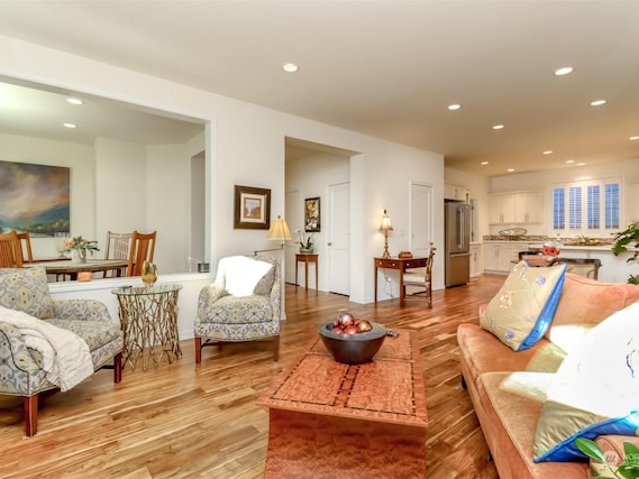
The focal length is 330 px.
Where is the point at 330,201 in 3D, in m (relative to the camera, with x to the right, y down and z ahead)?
(0.21, -0.71, 6.25)

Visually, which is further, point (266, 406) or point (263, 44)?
point (263, 44)

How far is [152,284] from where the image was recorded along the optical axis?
309cm

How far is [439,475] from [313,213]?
5.35m

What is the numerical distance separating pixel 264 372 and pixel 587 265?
4.52 m

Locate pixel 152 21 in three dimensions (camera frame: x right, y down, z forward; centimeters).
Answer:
(-122, -159, 246)

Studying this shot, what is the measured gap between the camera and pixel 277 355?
290 cm

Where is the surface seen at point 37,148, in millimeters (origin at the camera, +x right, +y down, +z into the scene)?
(-4234, -1368, 5108)

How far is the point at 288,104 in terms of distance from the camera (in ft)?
13.1

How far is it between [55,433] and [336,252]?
4728 millimetres

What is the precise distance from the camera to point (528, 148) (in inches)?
237

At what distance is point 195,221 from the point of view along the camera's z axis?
5504mm

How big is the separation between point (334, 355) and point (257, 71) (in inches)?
107

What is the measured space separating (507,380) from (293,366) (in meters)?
0.96

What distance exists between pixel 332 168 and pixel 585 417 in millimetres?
5568

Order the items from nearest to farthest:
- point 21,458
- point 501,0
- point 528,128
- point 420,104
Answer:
point 21,458 < point 501,0 < point 420,104 < point 528,128

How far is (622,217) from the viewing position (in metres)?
6.91

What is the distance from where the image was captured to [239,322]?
281 cm

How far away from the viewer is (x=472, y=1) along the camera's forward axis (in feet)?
7.12

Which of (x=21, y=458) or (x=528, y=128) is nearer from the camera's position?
(x=21, y=458)

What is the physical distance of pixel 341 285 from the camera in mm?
6052

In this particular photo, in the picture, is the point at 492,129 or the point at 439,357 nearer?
the point at 439,357

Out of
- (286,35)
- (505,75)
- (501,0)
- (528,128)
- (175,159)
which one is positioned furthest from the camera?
(175,159)
